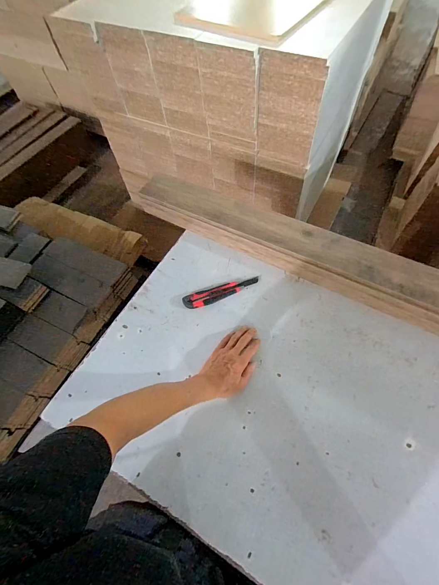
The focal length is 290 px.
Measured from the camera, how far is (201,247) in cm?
77.9

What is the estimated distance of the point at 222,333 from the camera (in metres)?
0.669

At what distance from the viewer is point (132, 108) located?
124.2 centimetres

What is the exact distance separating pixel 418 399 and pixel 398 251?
111.8 centimetres

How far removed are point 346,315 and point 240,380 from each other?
29.4 cm

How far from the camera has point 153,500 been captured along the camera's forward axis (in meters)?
0.523

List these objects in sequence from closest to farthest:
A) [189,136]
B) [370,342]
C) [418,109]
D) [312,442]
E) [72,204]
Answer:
1. [312,442]
2. [370,342]
3. [189,136]
4. [418,109]
5. [72,204]

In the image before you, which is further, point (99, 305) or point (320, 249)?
point (99, 305)

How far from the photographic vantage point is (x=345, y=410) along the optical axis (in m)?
0.577

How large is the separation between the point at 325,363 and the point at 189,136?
1.030 meters

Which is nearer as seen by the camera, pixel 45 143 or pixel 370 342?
pixel 370 342

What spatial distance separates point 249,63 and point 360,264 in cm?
66.0

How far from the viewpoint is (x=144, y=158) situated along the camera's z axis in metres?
1.453

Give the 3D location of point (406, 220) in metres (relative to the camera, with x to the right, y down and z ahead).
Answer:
(0.898, -0.344, 1.394)

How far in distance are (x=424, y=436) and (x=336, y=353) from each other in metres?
0.210

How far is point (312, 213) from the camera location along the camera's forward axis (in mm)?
1699

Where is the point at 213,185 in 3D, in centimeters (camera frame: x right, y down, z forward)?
(-2.7, -48.0, 130.4)

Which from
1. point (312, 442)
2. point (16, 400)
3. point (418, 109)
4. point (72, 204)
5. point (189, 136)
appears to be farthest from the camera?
point (72, 204)

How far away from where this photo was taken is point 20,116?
2.139 m

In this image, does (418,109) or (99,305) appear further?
(418,109)

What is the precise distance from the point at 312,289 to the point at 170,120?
0.931 m

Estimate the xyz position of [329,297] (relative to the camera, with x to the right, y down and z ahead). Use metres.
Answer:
(0.262, 0.012, 0.692)

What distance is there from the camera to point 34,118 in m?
2.230
